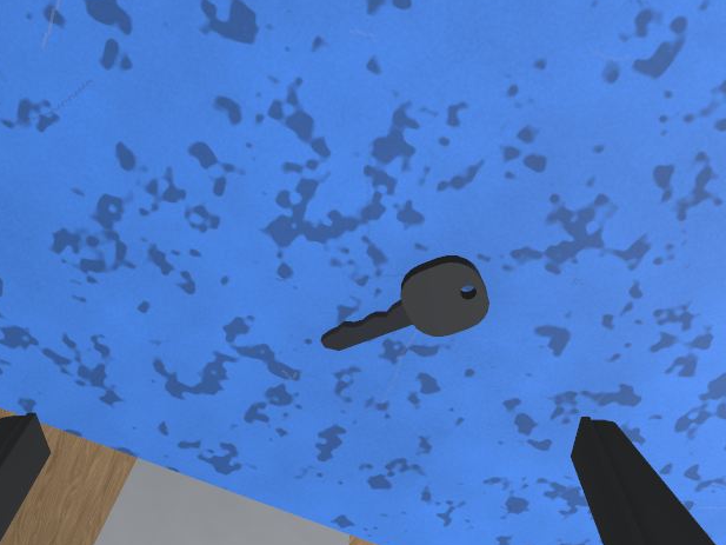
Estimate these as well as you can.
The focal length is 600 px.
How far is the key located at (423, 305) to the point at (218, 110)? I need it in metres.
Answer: 0.066
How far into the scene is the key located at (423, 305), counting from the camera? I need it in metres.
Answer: 0.148
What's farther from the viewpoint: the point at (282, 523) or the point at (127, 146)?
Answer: point at (282, 523)
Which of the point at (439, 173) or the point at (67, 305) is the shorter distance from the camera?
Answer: point at (439, 173)
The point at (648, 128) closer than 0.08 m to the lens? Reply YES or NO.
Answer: NO
